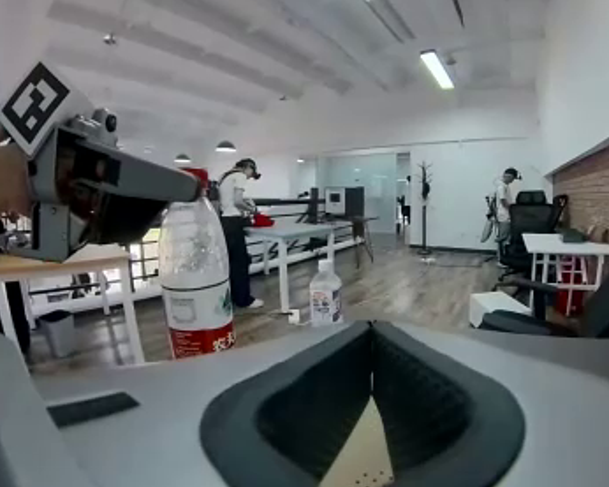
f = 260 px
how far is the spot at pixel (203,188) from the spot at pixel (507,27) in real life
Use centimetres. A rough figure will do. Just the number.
382
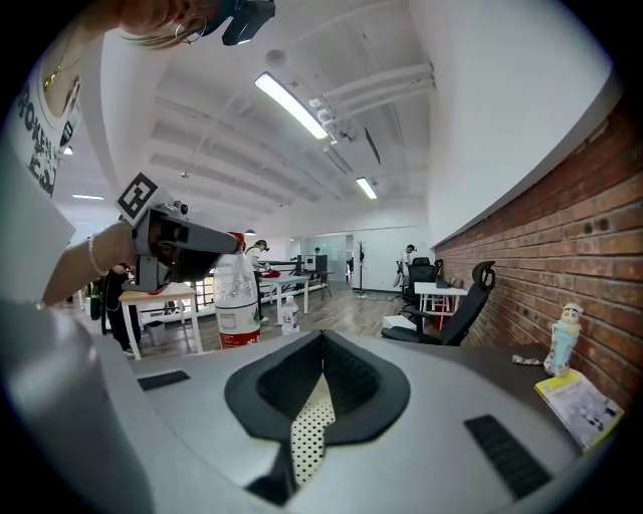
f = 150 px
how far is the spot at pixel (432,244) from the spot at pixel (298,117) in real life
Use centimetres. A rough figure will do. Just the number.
380
